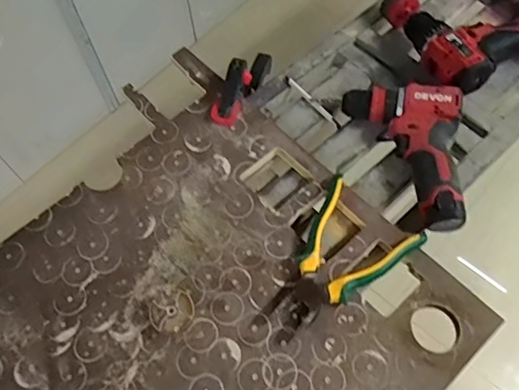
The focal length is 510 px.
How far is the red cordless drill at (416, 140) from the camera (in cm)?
63.8
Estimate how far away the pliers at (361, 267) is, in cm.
56.5
